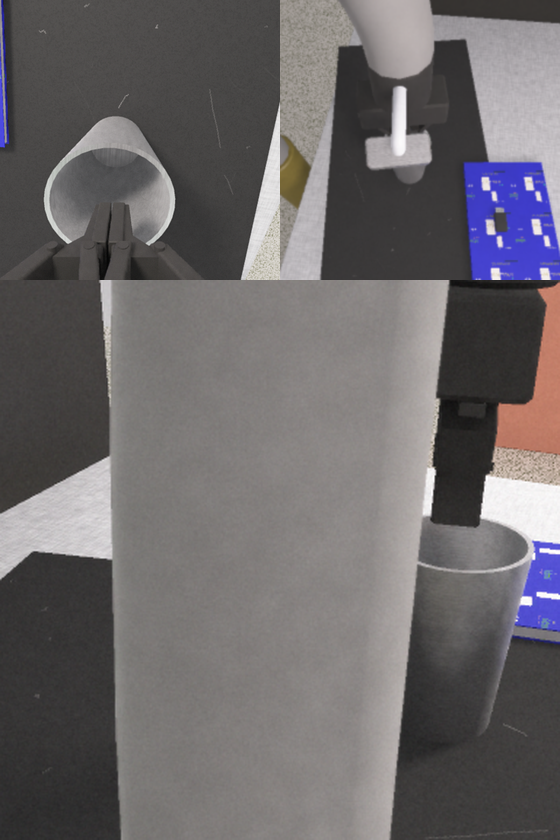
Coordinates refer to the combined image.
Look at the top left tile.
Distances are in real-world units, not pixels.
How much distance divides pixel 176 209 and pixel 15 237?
17.9 cm

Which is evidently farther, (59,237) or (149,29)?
(59,237)

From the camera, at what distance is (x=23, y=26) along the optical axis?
22.7 cm

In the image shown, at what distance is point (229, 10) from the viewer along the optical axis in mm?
232

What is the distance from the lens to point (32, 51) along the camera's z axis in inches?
9.20

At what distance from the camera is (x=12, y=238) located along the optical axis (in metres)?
0.294

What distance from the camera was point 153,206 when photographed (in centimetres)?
18.8

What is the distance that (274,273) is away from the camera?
1.370 metres

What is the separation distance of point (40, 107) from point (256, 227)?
0.266 meters

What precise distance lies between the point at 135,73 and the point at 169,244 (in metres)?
0.194

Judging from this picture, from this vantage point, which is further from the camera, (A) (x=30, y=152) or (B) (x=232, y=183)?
(B) (x=232, y=183)

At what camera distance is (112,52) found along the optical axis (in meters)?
0.238

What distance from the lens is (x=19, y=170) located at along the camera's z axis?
0.881ft

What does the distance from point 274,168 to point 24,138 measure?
0.256 metres

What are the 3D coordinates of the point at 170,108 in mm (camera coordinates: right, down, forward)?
(29, -30, 257)

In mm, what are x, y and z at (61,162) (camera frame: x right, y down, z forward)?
(-44, 13, 150)

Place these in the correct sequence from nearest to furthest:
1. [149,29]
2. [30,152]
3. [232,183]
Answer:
[149,29], [30,152], [232,183]

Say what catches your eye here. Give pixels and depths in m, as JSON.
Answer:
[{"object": "cup", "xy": [110, 182], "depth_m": 0.244}]
